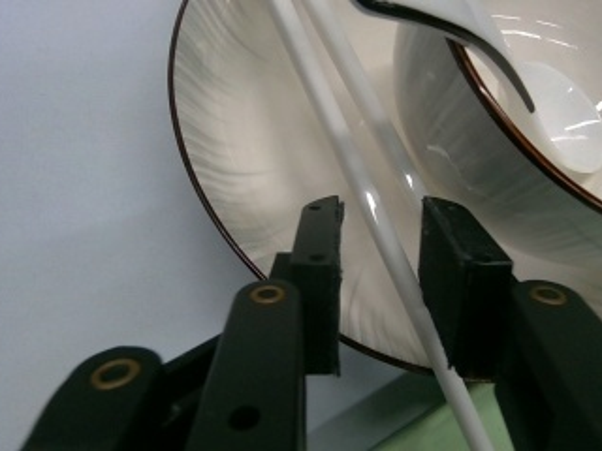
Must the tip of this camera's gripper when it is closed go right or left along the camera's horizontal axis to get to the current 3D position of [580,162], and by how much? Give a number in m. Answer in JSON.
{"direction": "right", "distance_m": 0.075}

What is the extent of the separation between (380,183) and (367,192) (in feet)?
0.071

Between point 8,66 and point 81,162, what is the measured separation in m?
0.044

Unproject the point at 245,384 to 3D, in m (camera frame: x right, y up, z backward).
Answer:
(-0.007, -0.020, -0.052)

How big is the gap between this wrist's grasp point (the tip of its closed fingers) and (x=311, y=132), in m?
0.051

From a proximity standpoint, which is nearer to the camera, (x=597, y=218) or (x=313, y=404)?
(x=597, y=218)

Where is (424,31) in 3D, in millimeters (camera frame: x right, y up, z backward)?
(26, 41, -84)

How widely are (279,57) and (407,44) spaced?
0.063m

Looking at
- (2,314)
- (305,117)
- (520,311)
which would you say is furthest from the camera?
(305,117)

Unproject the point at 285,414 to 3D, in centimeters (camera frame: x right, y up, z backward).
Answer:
(-0.2, -2.2, -4.8)

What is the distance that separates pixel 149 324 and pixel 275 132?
0.073 meters

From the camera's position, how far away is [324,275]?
0.072 m

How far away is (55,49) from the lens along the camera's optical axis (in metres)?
0.151

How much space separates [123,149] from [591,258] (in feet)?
0.462

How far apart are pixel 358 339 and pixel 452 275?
3.0 cm

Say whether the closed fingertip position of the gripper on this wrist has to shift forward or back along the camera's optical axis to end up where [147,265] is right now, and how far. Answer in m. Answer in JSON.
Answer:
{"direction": "forward", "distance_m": 0.020}

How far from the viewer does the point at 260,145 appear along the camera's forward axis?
138mm

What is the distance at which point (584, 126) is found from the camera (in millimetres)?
134

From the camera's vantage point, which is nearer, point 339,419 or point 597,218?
point 597,218

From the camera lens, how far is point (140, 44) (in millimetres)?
155

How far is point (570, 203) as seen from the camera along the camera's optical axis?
74mm

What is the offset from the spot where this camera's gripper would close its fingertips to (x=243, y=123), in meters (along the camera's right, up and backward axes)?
(-0.039, 0.036, -0.028)

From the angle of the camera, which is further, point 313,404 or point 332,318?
point 313,404

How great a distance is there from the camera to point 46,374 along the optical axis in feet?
0.386

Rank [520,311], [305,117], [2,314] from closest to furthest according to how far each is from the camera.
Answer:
[520,311]
[2,314]
[305,117]

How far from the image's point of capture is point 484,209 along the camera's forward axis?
90mm

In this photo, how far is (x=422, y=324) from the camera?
9.3cm
